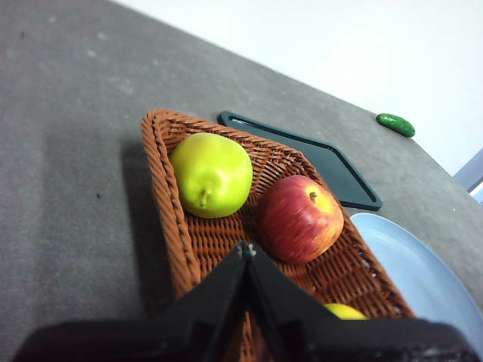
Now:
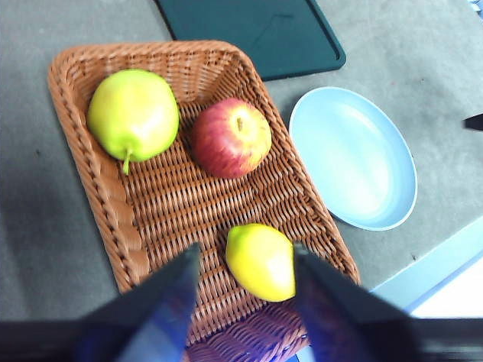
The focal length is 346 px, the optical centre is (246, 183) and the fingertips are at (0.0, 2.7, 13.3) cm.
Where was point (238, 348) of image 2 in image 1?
out of view
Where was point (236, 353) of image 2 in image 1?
out of view
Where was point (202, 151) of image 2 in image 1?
[274, 217]
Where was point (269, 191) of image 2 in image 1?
[336, 288]
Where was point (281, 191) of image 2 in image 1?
[352, 287]
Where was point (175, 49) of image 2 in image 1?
[247, 137]
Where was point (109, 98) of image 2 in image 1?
[197, 143]
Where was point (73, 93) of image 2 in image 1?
[160, 139]
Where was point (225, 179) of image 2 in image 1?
[284, 263]
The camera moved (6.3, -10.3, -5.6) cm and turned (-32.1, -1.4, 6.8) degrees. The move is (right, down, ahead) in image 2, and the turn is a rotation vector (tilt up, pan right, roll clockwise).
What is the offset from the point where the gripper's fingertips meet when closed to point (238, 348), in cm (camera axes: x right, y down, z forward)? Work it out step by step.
Match in image 1: out of view, so can't triangulate
Depth by eye ≈ 27.4 cm
Right of the camera = (x - centre x) * depth / focal length = (238 - 246) * 27.4 / 346 = -0.6 cm
Down from the camera = (y - centre y) * depth / focal length = (348 - 183) * 27.4 / 346 = 13.1 cm
Offset = (right, down, depth) - fingertips = (-0.6, 13.1, 27.4) - (0.0, 2.7, 13.3) = (-0.6, 10.4, 14.1) cm
Between the fingers? no
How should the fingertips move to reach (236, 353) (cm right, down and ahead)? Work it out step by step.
Match in image 1: out of view, so can't triangulate
Depth by eye ≈ 26.7 cm
Right of the camera = (x - centre x) * depth / focal length = (236 - 246) * 26.7 / 346 = -0.8 cm
Down from the camera = (y - centre y) * depth / focal length = (353 - 183) * 26.7 / 346 = 13.1 cm
Offset = (right, down, depth) - fingertips = (-0.8, 13.1, 26.7) - (0.0, 2.7, 13.3) = (-0.8, 10.4, 13.4) cm
Between the fingers? no
